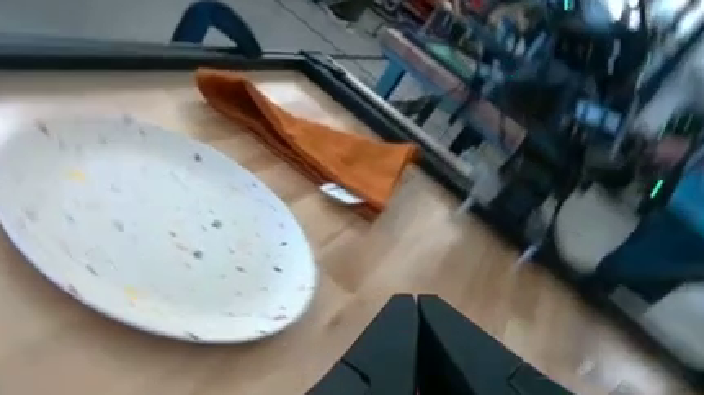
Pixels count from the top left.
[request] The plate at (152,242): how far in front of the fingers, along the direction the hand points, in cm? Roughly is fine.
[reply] Around 19 centimeters forward.
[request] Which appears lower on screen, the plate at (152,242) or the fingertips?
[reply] In the image, the fingertips appear lower than the plate at (152,242).
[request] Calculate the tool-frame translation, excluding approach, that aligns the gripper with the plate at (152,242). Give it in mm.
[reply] To line the gripper up with the plate at (152,242) in its own frame, it should move 142 millimeters to the left and 57 millimeters down.
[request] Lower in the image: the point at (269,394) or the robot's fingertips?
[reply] The point at (269,394) is lower in the image.
